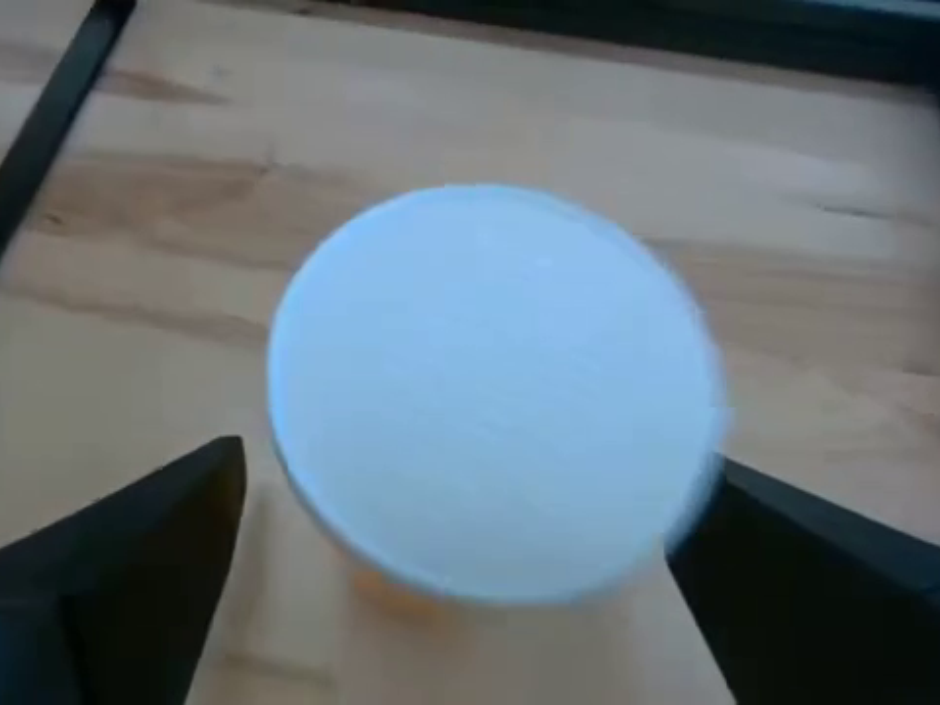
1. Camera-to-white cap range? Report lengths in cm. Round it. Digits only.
6
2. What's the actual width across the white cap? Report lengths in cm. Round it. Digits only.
5
